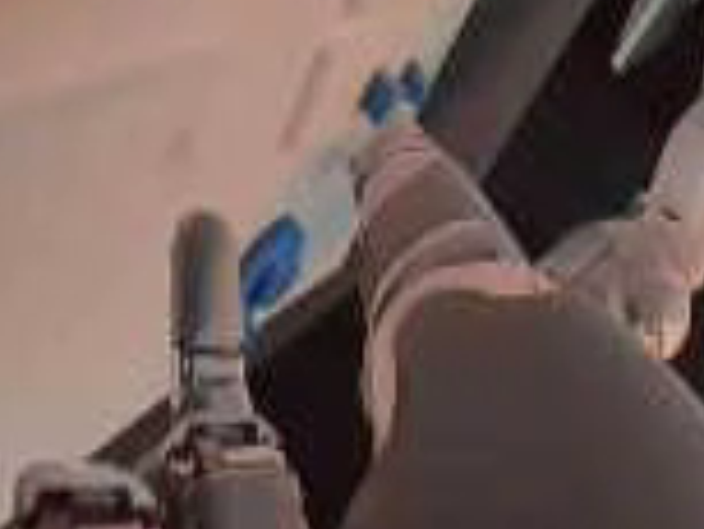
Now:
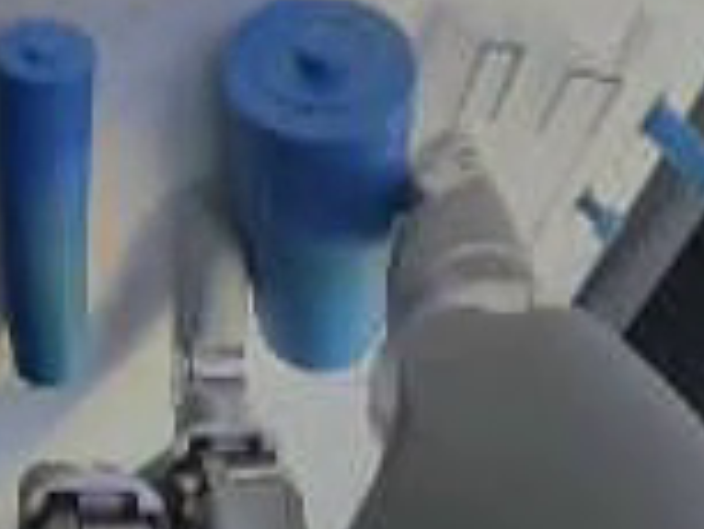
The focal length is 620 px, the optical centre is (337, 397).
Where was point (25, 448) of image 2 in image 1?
out of view
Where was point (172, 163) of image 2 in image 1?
out of view
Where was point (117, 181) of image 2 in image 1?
out of view
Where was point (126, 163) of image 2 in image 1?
out of view
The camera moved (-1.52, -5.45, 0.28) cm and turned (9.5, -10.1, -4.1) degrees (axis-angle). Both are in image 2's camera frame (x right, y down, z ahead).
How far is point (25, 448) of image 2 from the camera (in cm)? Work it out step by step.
Match in image 1: out of view, so can't triangulate
Depth by eye ≈ 13.3 cm
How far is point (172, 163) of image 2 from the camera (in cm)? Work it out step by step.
Match in image 1: out of view, so can't triangulate
Depth by eye ≈ 11.4 cm
